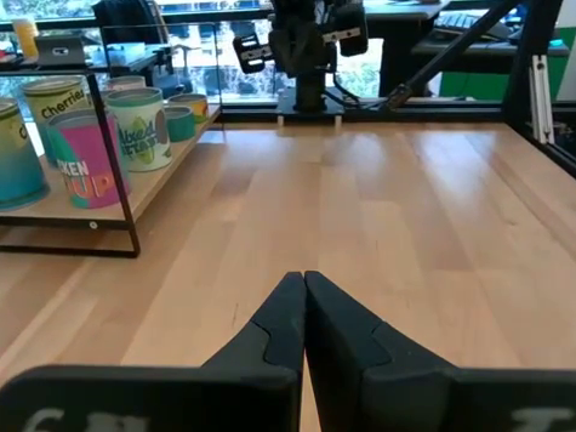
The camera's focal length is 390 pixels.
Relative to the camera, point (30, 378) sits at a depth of 0.033 m.
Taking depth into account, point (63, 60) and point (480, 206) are 2.025 m apart.
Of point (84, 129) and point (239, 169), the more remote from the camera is point (239, 169).
